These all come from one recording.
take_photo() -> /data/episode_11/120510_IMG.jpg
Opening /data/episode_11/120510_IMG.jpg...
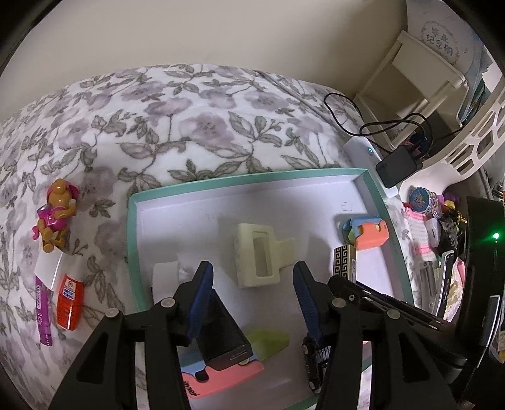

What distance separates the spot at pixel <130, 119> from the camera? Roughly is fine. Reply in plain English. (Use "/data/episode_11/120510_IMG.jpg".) Around 21 centimetres.
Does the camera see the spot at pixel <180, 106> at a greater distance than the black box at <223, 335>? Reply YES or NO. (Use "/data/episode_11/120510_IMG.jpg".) YES
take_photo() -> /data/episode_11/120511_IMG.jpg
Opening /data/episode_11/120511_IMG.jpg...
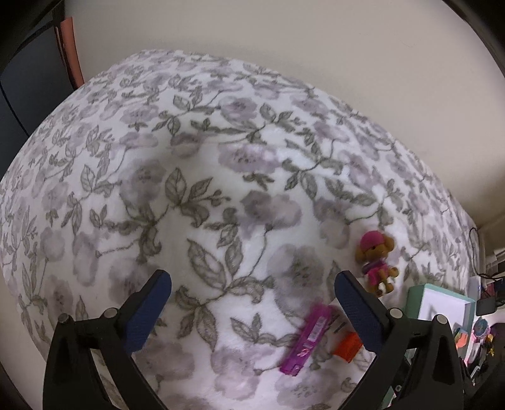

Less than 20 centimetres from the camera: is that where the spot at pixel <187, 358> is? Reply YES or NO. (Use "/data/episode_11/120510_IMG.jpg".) YES
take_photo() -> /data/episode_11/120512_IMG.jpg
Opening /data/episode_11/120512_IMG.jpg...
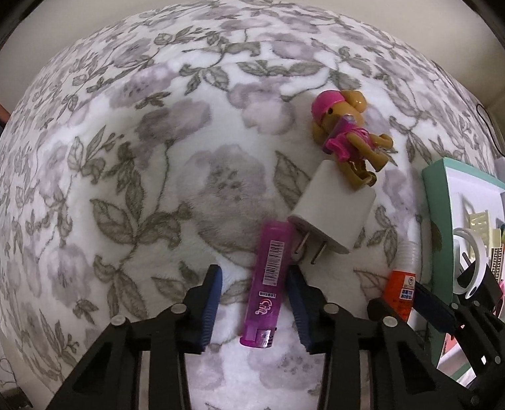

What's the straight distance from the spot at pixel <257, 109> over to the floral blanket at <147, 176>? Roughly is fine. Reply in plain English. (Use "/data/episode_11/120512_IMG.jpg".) Estimated: 10 centimetres.
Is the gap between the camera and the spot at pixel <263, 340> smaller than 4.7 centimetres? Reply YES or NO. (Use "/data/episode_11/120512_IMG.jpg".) NO
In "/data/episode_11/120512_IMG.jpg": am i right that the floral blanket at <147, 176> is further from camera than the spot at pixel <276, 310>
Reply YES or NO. YES
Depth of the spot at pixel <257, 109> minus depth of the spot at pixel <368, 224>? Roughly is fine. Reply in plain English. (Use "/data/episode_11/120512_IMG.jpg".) Just about 2 centimetres.
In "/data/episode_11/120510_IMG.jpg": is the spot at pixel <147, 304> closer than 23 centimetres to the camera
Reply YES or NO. YES
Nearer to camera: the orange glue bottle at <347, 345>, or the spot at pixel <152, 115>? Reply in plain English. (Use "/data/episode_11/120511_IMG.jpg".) The orange glue bottle at <347, 345>, I think.
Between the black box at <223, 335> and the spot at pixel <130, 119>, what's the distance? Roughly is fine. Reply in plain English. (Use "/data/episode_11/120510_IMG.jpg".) About 28 centimetres, straight-line.
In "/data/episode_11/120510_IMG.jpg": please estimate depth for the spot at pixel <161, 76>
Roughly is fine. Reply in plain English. The depth is 26 centimetres.
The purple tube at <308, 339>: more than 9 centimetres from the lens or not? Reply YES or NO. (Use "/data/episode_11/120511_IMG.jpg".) YES
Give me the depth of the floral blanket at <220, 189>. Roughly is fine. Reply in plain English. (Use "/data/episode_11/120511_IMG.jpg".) Roughly 21 centimetres from the viewpoint.
